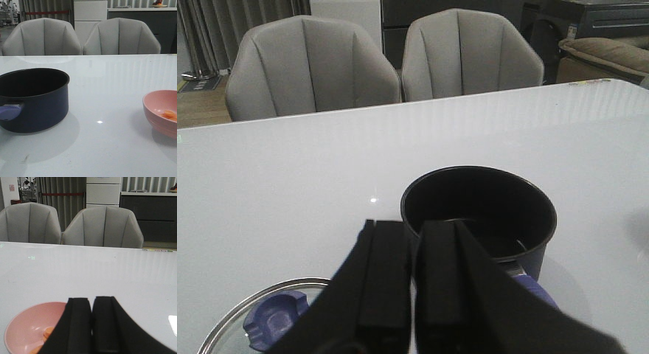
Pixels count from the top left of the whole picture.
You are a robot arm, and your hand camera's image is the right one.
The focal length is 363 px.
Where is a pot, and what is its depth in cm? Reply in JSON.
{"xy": [479, 214], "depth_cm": 51.1}
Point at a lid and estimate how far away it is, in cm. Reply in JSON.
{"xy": [263, 316], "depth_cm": 33.3}
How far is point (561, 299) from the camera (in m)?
0.413
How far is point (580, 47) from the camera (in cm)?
174.8
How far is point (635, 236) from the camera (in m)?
0.495
